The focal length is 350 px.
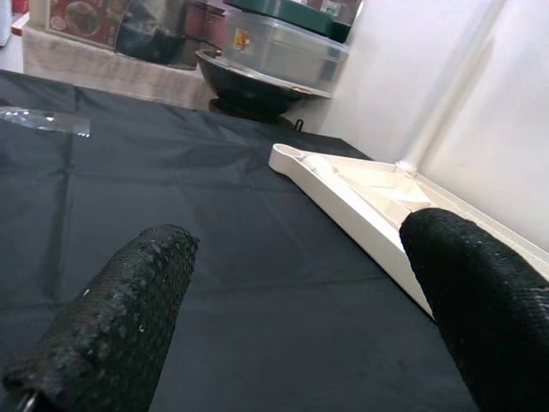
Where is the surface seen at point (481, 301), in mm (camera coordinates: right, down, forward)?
(42, 20, 70)

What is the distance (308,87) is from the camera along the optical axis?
3.225ft

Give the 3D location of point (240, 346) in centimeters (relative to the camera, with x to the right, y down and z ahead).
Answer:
(-2.7, 10.5, 25.2)

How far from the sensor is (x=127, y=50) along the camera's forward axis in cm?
106.2

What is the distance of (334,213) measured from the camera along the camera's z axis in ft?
1.655

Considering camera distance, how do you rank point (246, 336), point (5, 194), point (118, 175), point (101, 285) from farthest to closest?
point (118, 175) → point (5, 194) → point (246, 336) → point (101, 285)

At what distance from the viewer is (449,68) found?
29.29 inches

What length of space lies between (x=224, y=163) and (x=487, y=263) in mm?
507

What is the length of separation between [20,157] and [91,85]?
802 millimetres

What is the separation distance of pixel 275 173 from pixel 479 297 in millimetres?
529

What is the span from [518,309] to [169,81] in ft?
4.032

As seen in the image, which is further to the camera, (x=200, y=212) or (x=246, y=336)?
(x=200, y=212)

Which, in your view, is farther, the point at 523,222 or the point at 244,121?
the point at 244,121

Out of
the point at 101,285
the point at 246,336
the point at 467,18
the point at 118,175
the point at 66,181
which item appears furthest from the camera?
the point at 467,18

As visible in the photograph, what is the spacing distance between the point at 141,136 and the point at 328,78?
0.655 m

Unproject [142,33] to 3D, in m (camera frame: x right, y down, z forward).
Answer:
(-0.415, -0.524, 1.063)

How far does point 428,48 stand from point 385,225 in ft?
1.829

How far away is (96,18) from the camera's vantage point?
1002 mm

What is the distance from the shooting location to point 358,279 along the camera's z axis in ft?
1.269

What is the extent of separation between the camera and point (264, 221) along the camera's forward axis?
1.425 ft

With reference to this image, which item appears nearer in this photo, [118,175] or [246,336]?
[246,336]

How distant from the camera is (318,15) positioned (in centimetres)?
90.6

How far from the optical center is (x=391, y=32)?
34.26 inches
